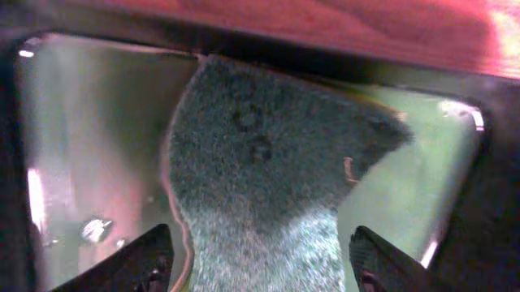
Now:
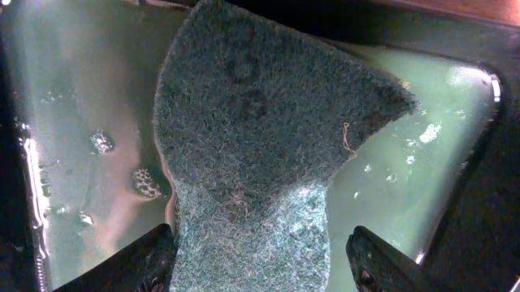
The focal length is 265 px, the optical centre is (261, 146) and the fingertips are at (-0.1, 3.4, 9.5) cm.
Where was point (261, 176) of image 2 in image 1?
[270, 212]
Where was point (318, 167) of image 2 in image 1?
[324, 199]
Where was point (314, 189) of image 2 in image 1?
[324, 219]
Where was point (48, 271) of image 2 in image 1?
out of view
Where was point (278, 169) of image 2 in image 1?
[286, 205]
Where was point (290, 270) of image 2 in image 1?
out of view
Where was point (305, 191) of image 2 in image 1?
[316, 221]
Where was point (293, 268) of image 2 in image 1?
out of view
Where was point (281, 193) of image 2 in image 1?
[291, 226]
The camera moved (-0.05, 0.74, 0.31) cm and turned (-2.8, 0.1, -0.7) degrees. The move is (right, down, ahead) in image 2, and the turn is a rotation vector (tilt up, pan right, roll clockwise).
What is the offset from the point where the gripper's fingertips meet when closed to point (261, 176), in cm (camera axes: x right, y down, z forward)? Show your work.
Same point in image 1: (270, 212)
Lens distortion: small
Corrected for the turn = (270, 212) rotated by (2.8, -0.1, 0.7) degrees = (269, 198)
Disparity in y = 198 - 176 = 22 px
Pixels from centre = 198 - 146 = 52 px
Depth = (focal length * move down - pixels from centre * move ahead) / disparity = (265 * 0.74 - 52 * 0.31) / 22 = (196.1 - 16.12) / 22 = 179.98 / 22 = 8.2 cm
Right of the camera = (x - centre x) * depth / focal length = (261 - 261) * 8.2 / 265 = 0.0 cm
Down from the camera = (y - centre y) * depth / focal length = (176 - 146) * 8.2 / 265 = 0.9 cm
Offset = (right, down, depth) - fingertips = (0.0, 0.9, 8.2) - (-0.1, 3.4, 9.5) = (0.1, -2.5, -1.3) cm
Between the fingers? no
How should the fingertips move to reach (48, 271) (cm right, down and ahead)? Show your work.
Same point in image 1: out of view, so can't triangulate
Estimated depth: about 11.4 cm
Right of the camera = (x - centre x) * depth / focal length = (48 - 261) * 11.4 / 265 = -9.2 cm
Down from the camera = (y - centre y) * depth / focal length = (271 - 146) * 11.4 / 265 = 5.4 cm
Offset = (right, down, depth) - fingertips = (-9.2, 5.4, 11.4) - (-0.1, 3.4, 9.5) = (-9.1, 2.0, 1.9) cm
Between the fingers? no
